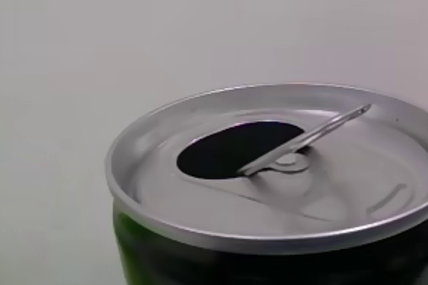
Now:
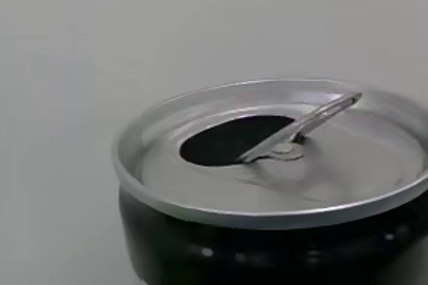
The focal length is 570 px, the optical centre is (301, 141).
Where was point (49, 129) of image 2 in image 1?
[214, 47]
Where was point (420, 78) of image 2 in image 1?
[397, 61]
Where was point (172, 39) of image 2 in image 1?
[274, 12]
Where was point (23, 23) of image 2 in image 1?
out of view
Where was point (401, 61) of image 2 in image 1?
[387, 48]
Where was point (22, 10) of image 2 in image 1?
out of view
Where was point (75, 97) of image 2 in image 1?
[227, 33]
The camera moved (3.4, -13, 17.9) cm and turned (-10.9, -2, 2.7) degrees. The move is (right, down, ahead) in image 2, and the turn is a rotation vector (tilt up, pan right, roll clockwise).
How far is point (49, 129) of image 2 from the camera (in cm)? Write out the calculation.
Match in image 1: (214, 47)
Lens distortion: small
With the camera's turn undone = (214, 47) rotated by (10.9, 2, -2.7) degrees = (223, -65)
Shift in y = -65 - 129 = -194 px
Pixels from centre = -65 - 141 = -206 px
Depth = (focal length × move down - pixels from centre × move ahead) / shift = (570 × (-13) - (-206) × 17.9) / (-194) = (-7410 - (-3687.4)) / (-194) = -3722.6 / (-194) = 19.2 cm
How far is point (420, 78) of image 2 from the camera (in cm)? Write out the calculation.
Match in image 1: (397, 61)
Lens distortion: small
With the camera's turn undone = (397, 61) rotated by (10.9, 2, -2.7) degrees = (416, -60)
Shift in y = -60 - 78 = -138 px
Pixels from centre = -60 - 141 = -201 px
Depth = (focal length × move down - pixels from centre × move ahead) / shift = (570 × (-13) - (-201) × 17.9) / (-138) = (-7410 - (-3597.9)) / (-138) = -3812.1 / (-138) = 27.6 cm
